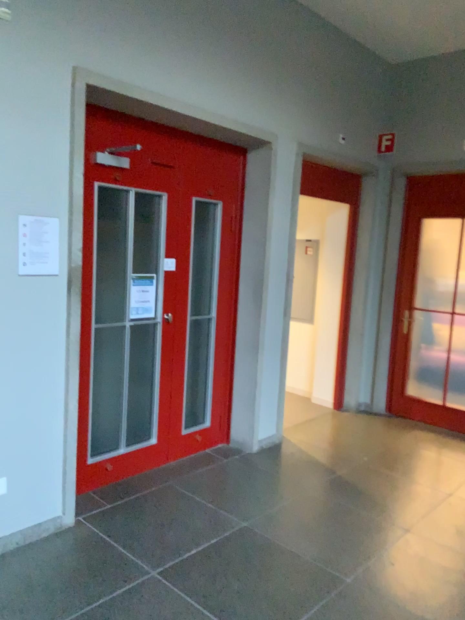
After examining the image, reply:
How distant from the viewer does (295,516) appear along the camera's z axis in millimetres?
3158

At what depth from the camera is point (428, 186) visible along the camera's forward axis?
193 inches

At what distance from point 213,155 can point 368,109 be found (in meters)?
1.89

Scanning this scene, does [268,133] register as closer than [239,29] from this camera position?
No

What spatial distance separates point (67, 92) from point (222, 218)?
156 cm

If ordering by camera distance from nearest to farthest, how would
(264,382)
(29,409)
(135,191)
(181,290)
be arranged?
(29,409), (135,191), (181,290), (264,382)

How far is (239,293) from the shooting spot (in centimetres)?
402

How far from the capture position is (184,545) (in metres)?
2.78

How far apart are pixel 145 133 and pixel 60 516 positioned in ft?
7.65

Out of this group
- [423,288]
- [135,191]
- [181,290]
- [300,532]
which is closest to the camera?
[300,532]

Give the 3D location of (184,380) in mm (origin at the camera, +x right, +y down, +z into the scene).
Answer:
(-354, 575, 3828)

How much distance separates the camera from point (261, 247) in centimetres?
401

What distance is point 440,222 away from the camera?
4805mm

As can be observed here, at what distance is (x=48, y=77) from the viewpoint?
2.52 metres

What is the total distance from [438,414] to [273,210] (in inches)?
100

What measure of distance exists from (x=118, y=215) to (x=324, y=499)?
227 cm

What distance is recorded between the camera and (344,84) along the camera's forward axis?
4426mm

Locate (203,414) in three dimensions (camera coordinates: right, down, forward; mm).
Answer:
(-220, 869, 4020)

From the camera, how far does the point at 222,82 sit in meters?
3.39

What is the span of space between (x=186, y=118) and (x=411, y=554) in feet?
9.40

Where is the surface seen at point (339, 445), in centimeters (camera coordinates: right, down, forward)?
(92, 122, 439)

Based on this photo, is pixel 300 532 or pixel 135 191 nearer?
pixel 300 532

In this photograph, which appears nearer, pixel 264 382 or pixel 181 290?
pixel 181 290
